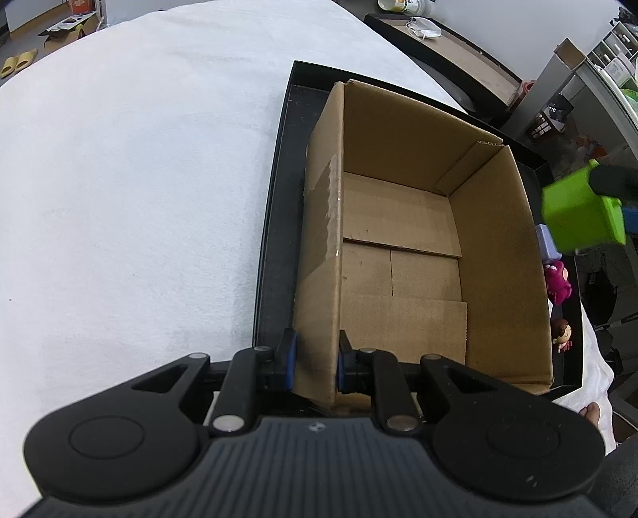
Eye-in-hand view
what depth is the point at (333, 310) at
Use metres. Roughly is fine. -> about 0.12m
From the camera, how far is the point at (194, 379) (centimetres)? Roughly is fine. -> about 8cm
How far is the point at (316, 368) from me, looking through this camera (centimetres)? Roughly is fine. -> about 13cm
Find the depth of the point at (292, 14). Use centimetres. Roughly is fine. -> about 40cm
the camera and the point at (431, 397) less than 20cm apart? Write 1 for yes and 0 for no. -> 1
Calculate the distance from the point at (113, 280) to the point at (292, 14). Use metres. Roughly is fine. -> about 0.53m
